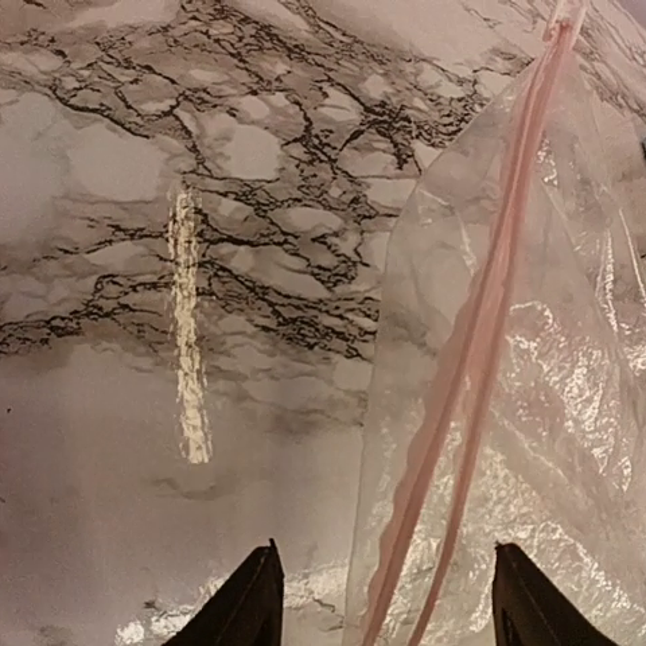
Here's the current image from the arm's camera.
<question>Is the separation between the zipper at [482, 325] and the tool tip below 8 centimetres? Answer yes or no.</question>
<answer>No.</answer>
